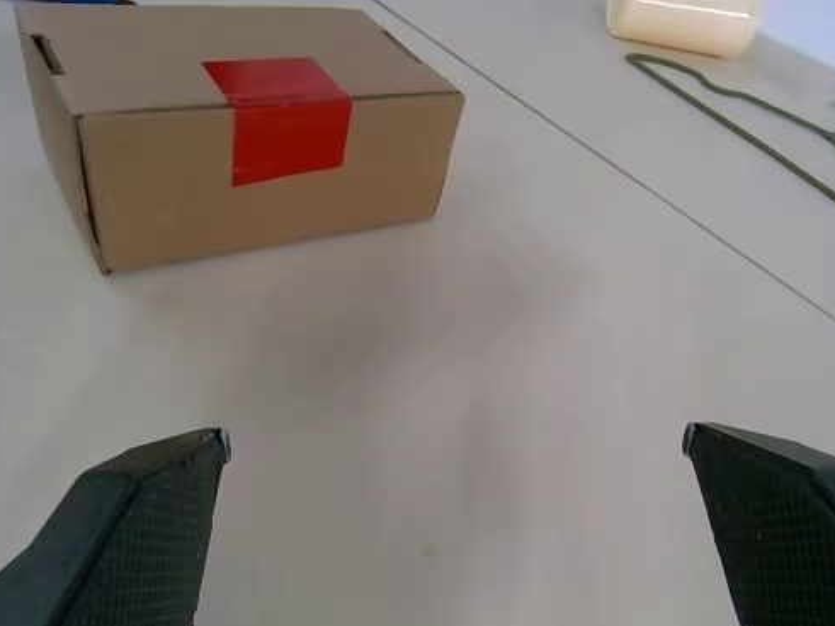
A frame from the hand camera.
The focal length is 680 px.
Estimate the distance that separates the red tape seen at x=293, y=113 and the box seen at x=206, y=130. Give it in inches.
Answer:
1 inch
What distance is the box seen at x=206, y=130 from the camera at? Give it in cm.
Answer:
21 centimeters
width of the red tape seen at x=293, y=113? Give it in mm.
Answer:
41 millimeters
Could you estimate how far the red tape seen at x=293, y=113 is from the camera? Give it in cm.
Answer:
22 centimeters
